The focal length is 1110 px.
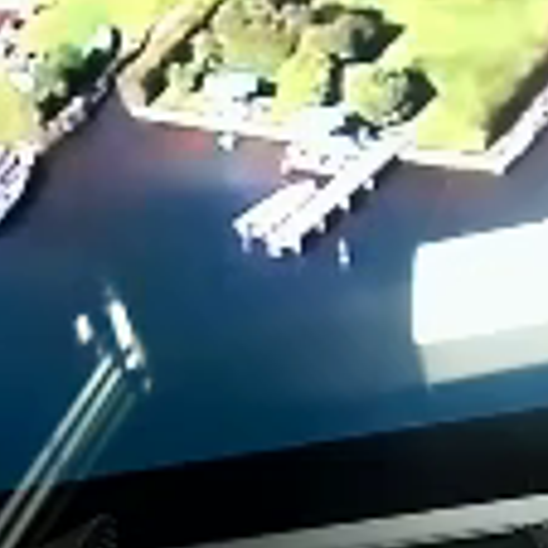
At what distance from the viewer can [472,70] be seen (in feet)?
1.134

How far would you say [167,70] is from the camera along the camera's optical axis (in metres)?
0.349

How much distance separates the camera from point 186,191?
1.175 ft

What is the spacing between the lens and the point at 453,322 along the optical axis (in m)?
0.368

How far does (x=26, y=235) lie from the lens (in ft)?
1.192

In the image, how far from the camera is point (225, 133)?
353mm

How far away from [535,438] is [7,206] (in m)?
0.193

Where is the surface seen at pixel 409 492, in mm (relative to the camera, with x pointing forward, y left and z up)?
(387, -48, -77)

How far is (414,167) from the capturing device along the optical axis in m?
0.354

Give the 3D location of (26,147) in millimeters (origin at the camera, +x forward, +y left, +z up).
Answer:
(356, 78, 40)

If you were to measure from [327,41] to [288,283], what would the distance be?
76mm

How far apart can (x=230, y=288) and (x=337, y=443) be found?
6.7 cm

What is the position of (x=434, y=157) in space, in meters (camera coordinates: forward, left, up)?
(0.353, -0.049, 0.035)

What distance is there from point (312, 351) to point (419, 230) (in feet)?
0.174

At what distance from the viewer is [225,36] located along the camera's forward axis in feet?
1.137

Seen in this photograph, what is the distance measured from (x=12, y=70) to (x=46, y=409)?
114 mm

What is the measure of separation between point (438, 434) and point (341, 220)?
0.083 metres

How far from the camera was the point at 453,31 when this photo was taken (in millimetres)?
343
